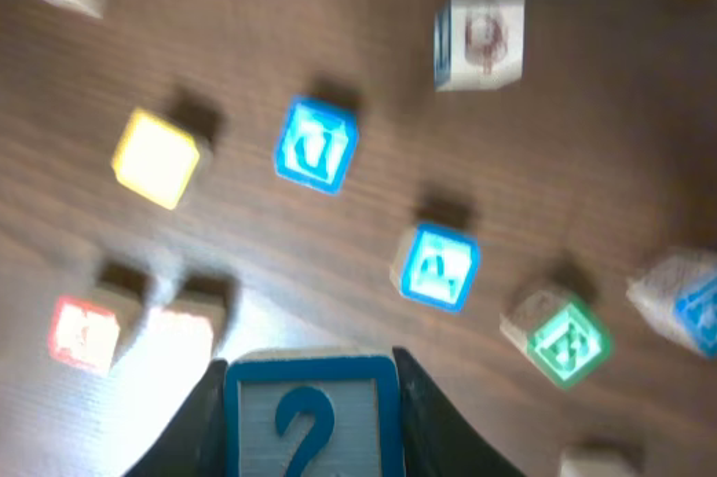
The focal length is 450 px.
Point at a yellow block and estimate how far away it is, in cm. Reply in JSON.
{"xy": [156, 160], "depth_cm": 19.8}
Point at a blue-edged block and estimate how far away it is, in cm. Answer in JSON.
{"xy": [318, 139], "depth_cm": 19.4}
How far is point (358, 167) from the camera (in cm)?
22.5
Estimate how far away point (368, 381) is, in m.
0.08
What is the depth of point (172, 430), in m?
0.07
